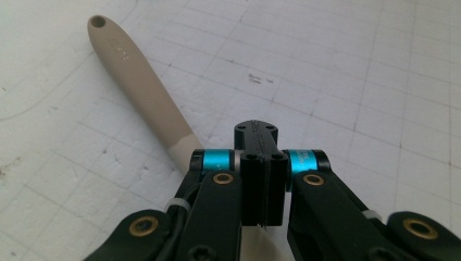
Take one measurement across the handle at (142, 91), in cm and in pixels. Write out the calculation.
Real size ≈ 2.0 cm
Endpoints: (131, 100), (159, 80)
Apparent size = √((159 − 131)² + (100 − 80)²) = 34 px
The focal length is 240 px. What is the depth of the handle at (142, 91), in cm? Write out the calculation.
Distance = focal length × real size / apparent size = 240 × 2.0 / 34 = 14.1 cm
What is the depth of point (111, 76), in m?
0.144
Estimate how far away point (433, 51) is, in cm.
15.9
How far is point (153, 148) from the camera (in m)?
0.126
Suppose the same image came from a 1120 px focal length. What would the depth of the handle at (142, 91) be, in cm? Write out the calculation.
Distance = focal length × real size / apparent size = 1120 × 2.0 / 34 = 65.9 cm
